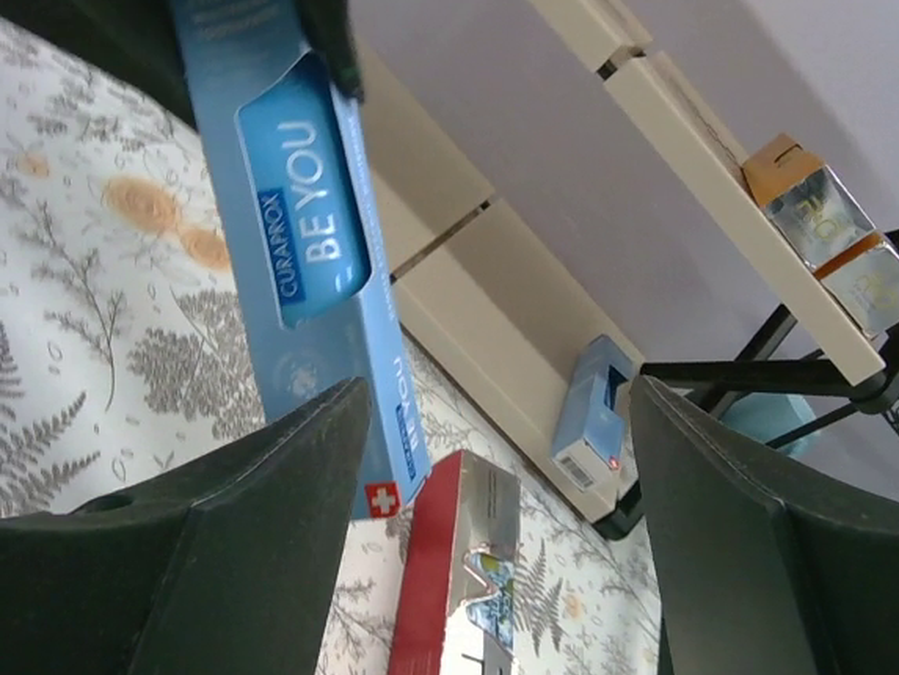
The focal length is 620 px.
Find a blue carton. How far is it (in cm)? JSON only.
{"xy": [280, 131], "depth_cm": 16.8}
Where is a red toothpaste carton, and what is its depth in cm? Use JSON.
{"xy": [455, 630], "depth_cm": 27.9}
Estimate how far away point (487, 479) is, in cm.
35.2
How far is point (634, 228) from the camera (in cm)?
66.1
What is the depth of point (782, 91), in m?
0.584
